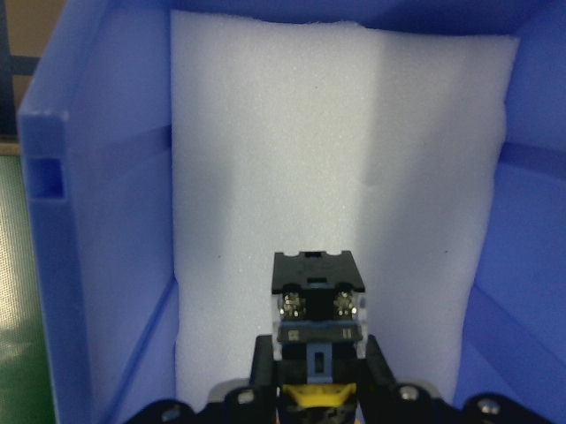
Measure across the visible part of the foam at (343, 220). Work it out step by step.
Actual span ~ 17.4 cm
Endpoints: (174, 208), (484, 230)
Apparent span = sqrt((484 - 174)**2 + (230 - 208)**2) = 311 px
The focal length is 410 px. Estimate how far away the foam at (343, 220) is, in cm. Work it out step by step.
Distance from the camera = focal length * actual span / apparent span = 410 * 17.4 / 311 = 22.9 cm
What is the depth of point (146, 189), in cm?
17.1
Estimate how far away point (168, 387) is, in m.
0.223
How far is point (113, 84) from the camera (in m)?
0.130
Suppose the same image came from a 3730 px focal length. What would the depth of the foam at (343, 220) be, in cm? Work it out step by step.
Distance from the camera = focal length * actual span / apparent span = 3730 * 17.4 / 311 = 208.7 cm
